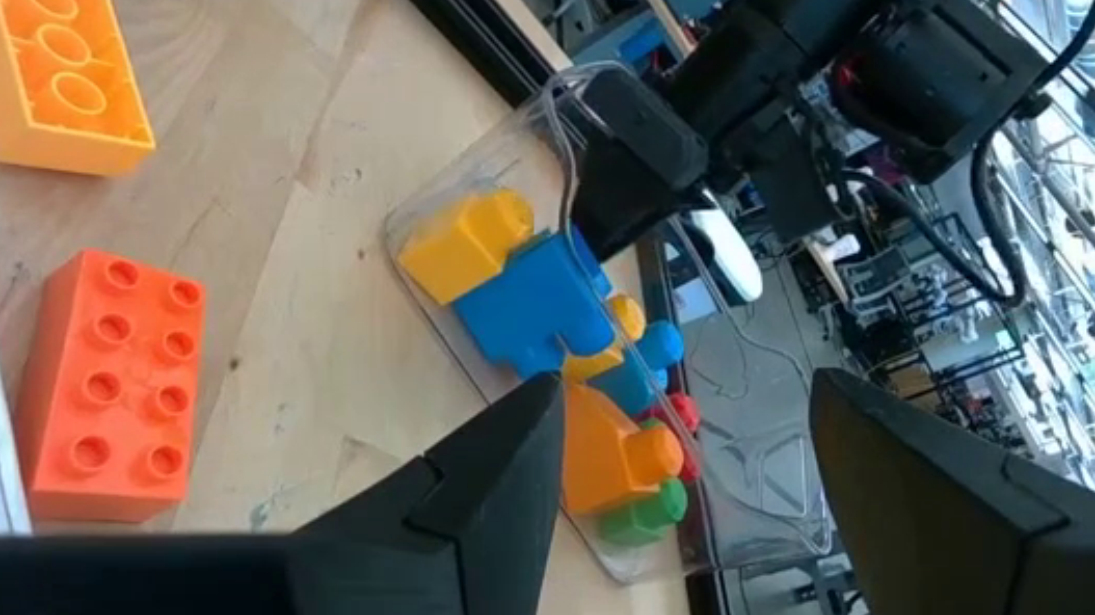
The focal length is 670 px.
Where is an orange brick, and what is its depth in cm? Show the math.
Location: (107, 399)
Endpoints: (96, 519), (117, 258)
Apparent size = sqrt((117 - 96)^2 + (519 - 258)^2) = 262 px
Actual size: about 6.6 cm
Depth = focal length * actual size / apparent size = 670 * 6.6 / 262 = 16.9 cm
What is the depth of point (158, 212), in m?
0.216
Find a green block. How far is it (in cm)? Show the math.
Location: (632, 524)
Endpoints: (607, 539), (686, 496)
Apparent size = sqrt((686 - 607)^2 + (539 - 496)^2) = 90 px
Actual size: about 4.6 cm
Depth = focal length * actual size / apparent size = 670 * 4.6 / 90 = 34.2 cm
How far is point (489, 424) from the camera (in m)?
0.082
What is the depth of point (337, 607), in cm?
3.9
